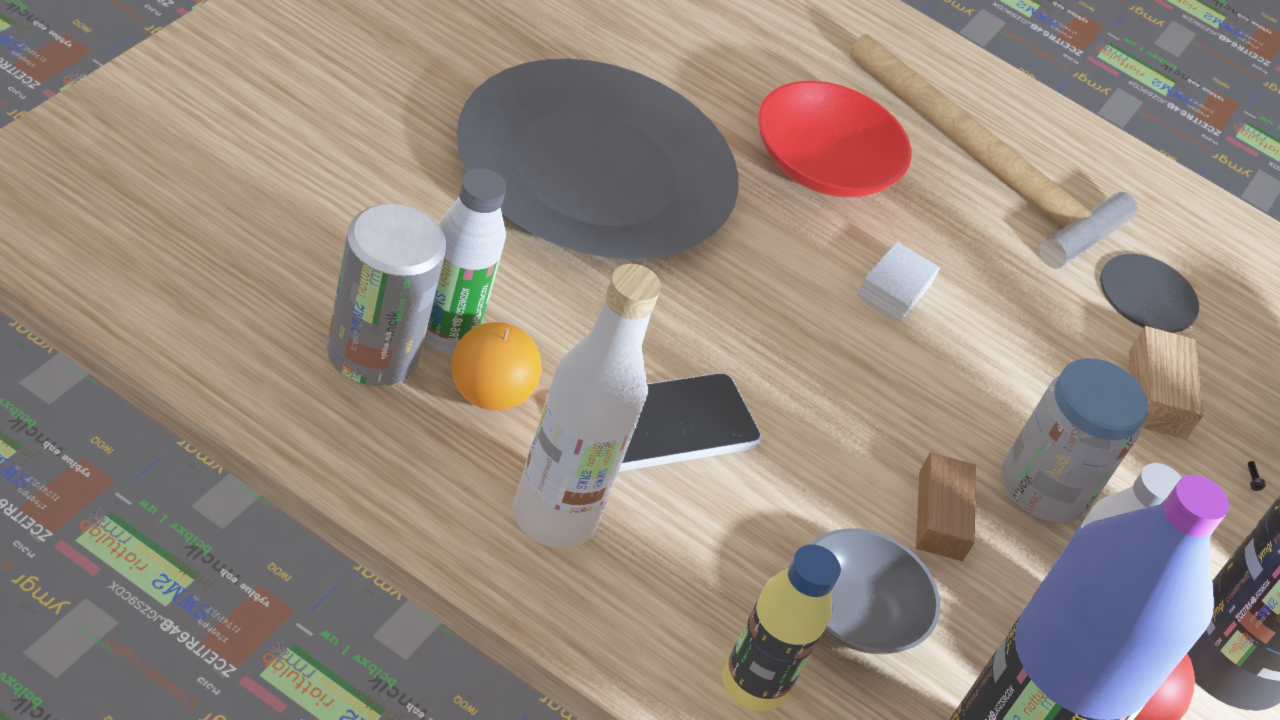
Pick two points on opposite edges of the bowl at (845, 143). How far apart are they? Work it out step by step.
Real span: about 13.2 cm
Edge pixels: (759, 115), (909, 165)
Apparent span = sqrt((909 - 759)^2 + (165 - 115)^2) = 158 px
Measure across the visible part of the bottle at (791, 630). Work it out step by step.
Real span: about 4.4 cm
Edge pixels: (753, 610), (815, 643)
Apparent span = sqrt((815 - 753)^2 + (643 - 610)^2) = 70 px
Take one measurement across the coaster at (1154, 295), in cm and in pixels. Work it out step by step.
Real span: about 8.5 cm
Edge pixels: (1103, 270), (1196, 316)
Apparent span = sqrt((1196 - 1103)^2 + (316 - 270)^2) = 104 px
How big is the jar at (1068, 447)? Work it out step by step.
Real span: about 12.4 cm
Edge pixels: (1027, 510), (1121, 369)
Apparent span = sqrt((1121 - 1027)^2 + (510 - 369)^2) = 169 px
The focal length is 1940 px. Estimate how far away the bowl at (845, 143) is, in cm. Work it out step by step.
Distance from the camera = focal length * real span / apparent span = 1940 * 13.2 / 158 = 162.1 cm
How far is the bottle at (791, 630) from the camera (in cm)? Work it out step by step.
Distance from the camera = focal length * real span / apparent span = 1940 * 4.4 / 70 = 121.9 cm
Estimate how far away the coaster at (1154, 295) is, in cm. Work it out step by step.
Distance from the camera = focal length * real span / apparent span = 1940 * 8.5 / 104 = 158.6 cm
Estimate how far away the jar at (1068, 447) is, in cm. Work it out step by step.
Distance from the camera = focal length * real span / apparent span = 1940 * 12.4 / 169 = 142.3 cm
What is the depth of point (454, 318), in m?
1.37
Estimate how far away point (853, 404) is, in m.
1.46
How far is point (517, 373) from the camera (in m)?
1.34
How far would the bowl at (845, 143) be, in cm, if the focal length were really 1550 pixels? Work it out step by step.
Distance from the camera = focal length * real span / apparent span = 1550 * 13.2 / 158 = 129.5 cm
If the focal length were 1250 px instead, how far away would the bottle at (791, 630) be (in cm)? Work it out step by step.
Distance from the camera = focal length * real span / apparent span = 1250 * 4.4 / 70 = 78.6 cm
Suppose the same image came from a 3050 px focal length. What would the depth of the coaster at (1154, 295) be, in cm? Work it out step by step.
Distance from the camera = focal length * real span / apparent span = 3050 * 8.5 / 104 = 249.3 cm
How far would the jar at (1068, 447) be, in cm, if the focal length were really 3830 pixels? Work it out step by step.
Distance from the camera = focal length * real span / apparent span = 3830 * 12.4 / 169 = 281.0 cm
